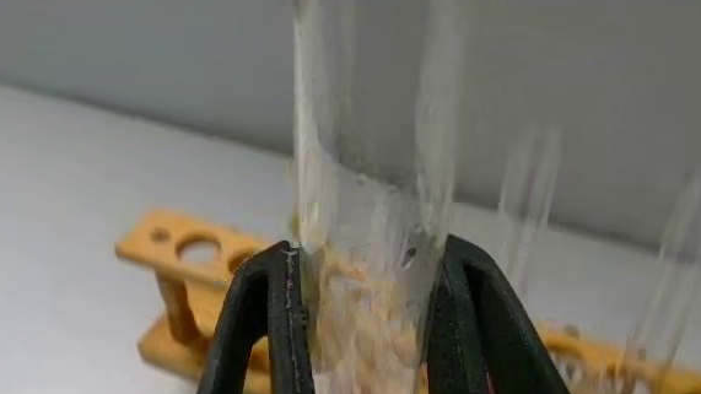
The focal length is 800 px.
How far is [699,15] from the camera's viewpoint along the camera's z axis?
1.435 ft

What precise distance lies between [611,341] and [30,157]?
0.448 metres

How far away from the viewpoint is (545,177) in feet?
1.724

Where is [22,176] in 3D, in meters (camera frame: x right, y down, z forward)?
(-0.250, -0.016, 0.600)

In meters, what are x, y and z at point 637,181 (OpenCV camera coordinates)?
(0.174, -0.008, 0.503)

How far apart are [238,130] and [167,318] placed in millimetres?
234

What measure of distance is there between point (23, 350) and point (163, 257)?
0.445ft

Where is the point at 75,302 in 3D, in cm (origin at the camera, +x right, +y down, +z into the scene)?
(-17.2, 6.6, 48.5)

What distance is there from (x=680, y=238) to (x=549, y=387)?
43.6cm

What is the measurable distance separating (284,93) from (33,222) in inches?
7.92

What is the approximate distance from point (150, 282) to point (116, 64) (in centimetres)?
22.5

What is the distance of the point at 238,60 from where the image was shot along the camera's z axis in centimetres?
59.3

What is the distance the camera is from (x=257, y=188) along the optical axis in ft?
1.923

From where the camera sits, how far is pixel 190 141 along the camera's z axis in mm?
637

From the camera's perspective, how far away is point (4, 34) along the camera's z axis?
68.4 cm

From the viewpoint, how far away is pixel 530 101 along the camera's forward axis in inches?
20.01

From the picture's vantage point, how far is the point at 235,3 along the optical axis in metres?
0.567

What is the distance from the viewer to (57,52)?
0.668 meters
